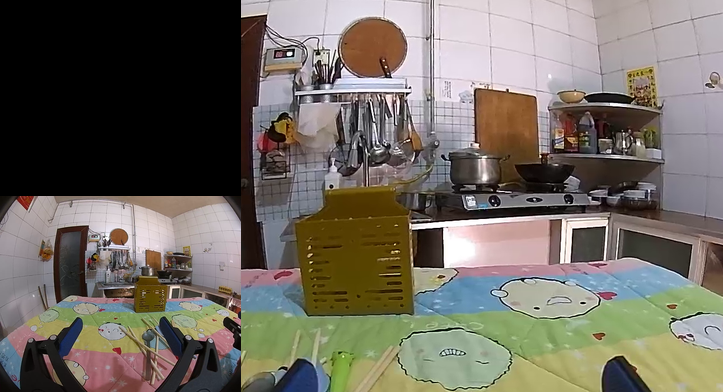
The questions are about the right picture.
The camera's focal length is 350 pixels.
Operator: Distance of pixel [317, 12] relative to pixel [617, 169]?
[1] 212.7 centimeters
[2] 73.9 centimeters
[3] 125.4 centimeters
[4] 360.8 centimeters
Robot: [1]
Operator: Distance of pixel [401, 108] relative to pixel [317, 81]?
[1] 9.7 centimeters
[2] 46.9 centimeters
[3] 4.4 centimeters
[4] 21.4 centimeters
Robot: [2]
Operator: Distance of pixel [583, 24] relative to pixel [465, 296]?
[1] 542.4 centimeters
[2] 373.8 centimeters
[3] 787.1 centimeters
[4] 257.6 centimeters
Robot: [4]
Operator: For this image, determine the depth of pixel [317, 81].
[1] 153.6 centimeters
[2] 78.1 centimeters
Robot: [1]
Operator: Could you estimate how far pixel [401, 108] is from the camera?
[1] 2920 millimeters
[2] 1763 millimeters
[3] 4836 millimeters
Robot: [2]
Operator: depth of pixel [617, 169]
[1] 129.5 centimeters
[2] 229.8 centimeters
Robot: [2]
